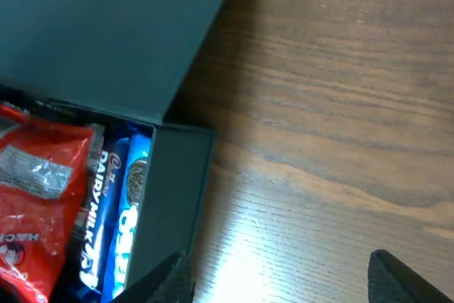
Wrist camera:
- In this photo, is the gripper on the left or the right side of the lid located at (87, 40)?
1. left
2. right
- 2.
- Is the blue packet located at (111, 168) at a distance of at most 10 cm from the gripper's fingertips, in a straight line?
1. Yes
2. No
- 2.
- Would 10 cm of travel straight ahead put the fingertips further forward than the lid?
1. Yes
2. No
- 2.
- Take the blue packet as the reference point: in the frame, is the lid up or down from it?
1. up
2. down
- 1.
